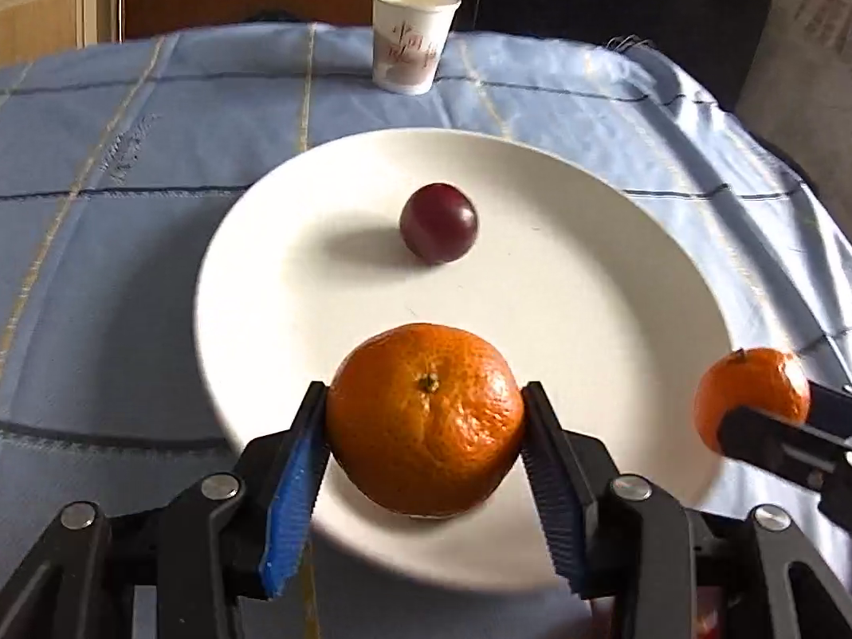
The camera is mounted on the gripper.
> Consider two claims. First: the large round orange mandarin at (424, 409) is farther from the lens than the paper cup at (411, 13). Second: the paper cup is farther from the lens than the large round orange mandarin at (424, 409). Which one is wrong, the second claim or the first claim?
the first claim
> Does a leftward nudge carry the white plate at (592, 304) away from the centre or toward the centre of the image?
toward the centre
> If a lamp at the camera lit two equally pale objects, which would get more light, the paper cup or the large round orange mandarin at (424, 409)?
the large round orange mandarin
